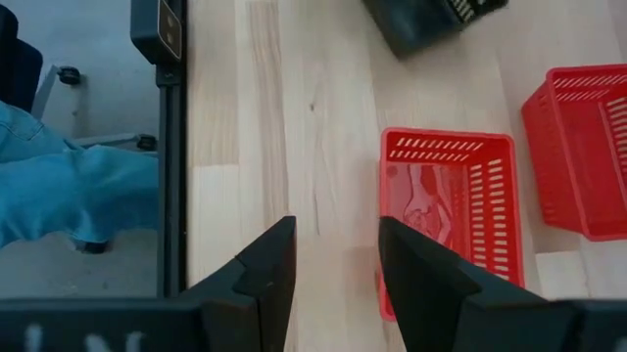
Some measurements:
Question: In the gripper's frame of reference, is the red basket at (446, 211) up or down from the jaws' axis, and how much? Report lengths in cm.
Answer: You'd move 8.5 cm down.

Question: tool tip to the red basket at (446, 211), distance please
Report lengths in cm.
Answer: I'd put it at 23.6 cm.

